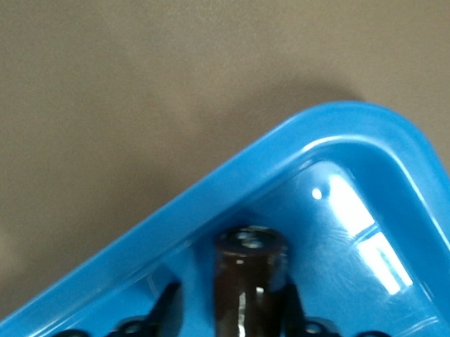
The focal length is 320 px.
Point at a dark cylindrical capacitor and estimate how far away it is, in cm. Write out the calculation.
Location: (251, 277)
Opposite edges: (215, 305), (282, 305)
Size in pixels = 282 - 215 = 67 px
Real size ~ 2.8 cm
Distance = focal length * real size / size in pixels = 320 * 2.8 / 67 = 13.4 cm
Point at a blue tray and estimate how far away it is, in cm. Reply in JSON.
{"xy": [390, 257], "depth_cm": 14.9}
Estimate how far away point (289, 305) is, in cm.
13.6
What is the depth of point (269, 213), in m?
0.142
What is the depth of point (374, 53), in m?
0.127
